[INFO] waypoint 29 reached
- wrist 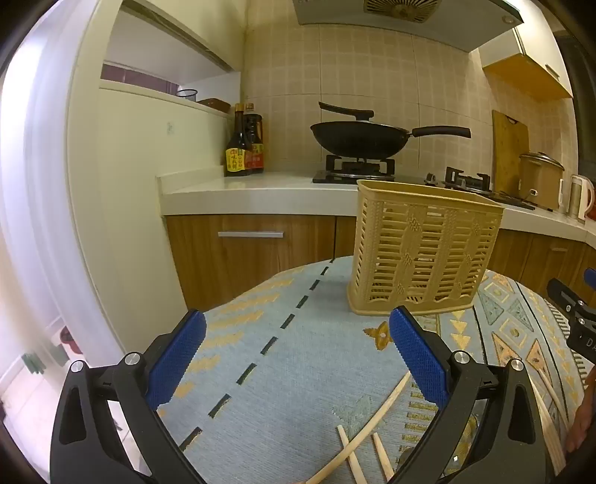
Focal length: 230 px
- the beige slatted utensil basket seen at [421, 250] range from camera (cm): 21.5
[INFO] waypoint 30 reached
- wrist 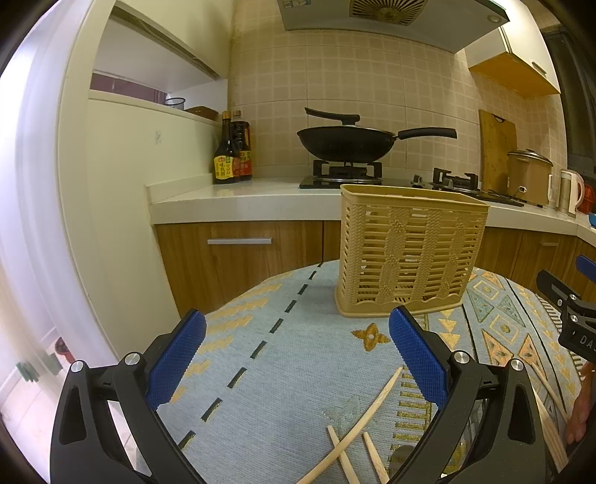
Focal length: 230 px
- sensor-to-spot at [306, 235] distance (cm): 45.7
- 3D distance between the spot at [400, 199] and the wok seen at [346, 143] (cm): 44.2
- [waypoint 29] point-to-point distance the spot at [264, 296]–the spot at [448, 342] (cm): 23.5
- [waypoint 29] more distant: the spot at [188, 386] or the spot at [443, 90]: spot at [443, 90]
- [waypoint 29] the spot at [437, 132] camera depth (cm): 47.7
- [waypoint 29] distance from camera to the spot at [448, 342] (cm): 19.7
